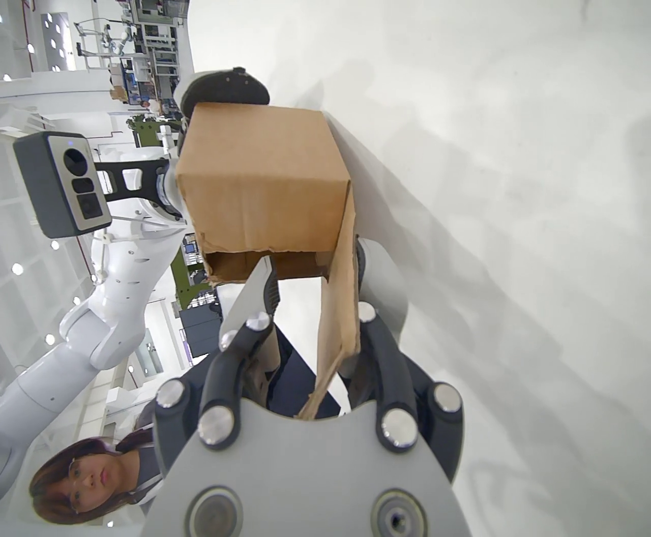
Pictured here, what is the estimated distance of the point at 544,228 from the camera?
0.075 m

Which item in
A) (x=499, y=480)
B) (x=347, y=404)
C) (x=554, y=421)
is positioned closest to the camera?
(x=554, y=421)

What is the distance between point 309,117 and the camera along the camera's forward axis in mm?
149

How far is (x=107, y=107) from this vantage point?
4.112 metres

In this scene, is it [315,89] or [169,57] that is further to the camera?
[169,57]

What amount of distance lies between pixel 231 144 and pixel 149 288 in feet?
1.164

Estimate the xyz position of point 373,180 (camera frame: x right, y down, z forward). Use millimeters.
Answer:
(34, -46, 142)

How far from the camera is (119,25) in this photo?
11.583 feet

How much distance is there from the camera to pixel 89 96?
3.914 metres

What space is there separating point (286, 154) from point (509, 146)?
9.1 centimetres

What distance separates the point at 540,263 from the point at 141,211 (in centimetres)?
34.9

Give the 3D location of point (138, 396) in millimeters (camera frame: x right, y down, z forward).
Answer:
(-3679, 2890, 4839)

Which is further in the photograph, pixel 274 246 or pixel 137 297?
pixel 137 297

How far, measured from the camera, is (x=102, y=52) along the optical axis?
12.324 ft

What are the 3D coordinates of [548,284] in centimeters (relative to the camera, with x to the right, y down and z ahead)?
(8.0, 0.9, 7.8)

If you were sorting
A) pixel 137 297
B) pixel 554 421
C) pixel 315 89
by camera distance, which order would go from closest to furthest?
1. pixel 554 421
2. pixel 315 89
3. pixel 137 297

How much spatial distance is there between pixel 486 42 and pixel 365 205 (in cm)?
9.1

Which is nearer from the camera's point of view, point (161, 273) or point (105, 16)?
point (161, 273)

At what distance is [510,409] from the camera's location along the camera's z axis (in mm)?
99

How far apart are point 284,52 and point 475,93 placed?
0.562ft

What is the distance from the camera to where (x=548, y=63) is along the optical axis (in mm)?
63

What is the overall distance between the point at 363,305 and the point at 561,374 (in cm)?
7.6

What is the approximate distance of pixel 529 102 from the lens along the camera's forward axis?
70 millimetres
